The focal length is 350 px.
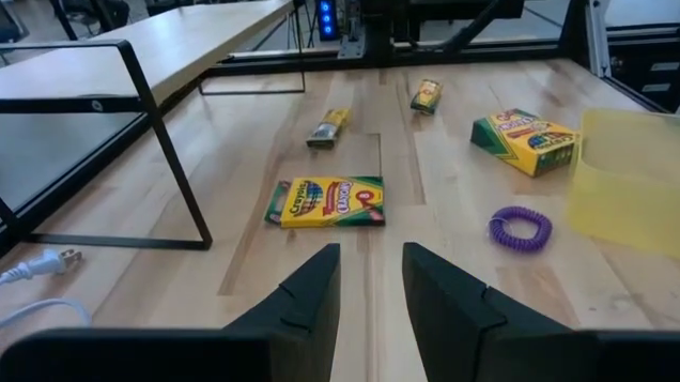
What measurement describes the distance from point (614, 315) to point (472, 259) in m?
0.098

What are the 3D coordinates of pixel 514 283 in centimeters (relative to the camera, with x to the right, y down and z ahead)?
(13.3, 7.0, 25.9)

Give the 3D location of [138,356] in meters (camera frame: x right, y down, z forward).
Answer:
(-0.021, 0.017, 0.035)

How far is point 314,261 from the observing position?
9.0cm

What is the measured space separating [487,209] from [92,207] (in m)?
0.421

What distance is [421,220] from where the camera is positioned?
32.5 cm

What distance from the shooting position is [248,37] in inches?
15.44

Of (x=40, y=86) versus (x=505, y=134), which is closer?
(x=40, y=86)

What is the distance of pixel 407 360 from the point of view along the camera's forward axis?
8.63 inches

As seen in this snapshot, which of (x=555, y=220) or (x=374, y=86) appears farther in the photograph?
(x=374, y=86)

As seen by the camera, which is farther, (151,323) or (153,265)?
(153,265)

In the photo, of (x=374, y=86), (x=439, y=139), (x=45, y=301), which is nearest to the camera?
(x=45, y=301)

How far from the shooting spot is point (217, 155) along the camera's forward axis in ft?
1.506

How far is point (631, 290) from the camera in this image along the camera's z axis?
24.5cm

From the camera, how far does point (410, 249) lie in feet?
0.334

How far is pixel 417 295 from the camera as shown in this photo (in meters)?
0.091

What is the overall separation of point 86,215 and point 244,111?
27.9 cm

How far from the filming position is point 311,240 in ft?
1.034

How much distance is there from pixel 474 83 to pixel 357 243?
42.4 cm

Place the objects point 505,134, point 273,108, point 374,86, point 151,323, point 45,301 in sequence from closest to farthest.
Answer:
point 151,323 < point 45,301 < point 505,134 < point 273,108 < point 374,86

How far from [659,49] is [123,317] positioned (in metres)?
0.920

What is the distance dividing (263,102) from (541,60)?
0.537 metres

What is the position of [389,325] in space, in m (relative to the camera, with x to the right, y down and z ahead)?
(0.035, 0.094, 0.240)
